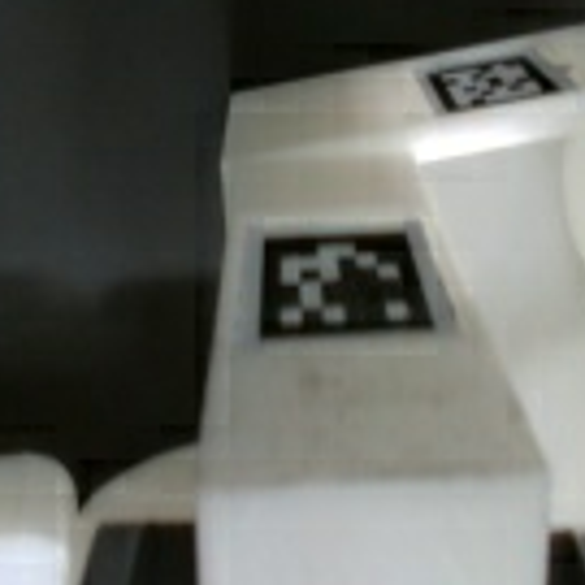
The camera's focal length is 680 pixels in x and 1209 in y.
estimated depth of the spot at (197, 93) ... 14 centimetres.
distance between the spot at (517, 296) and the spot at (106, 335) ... 9 centimetres.
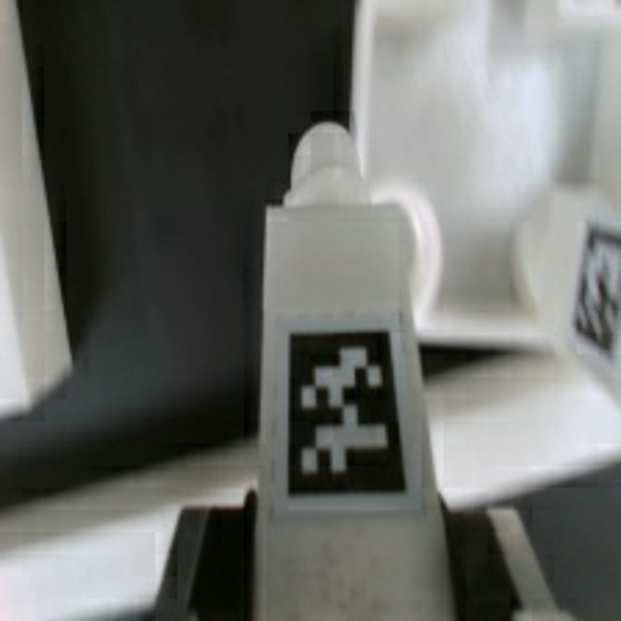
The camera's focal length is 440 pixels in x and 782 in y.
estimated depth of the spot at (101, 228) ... 19 centimetres.
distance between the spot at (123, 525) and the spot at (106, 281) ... 6 centimetres.
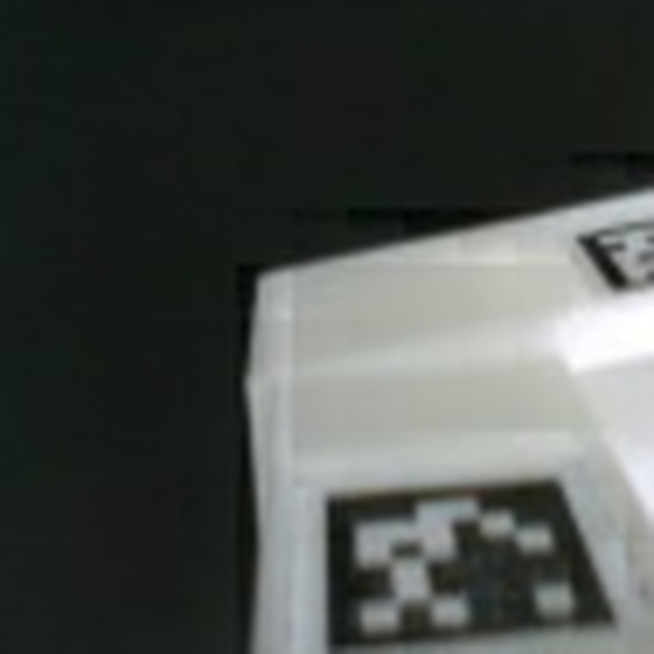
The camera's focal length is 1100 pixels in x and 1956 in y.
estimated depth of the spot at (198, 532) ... 21 centimetres.
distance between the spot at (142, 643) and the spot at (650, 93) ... 11 centimetres.
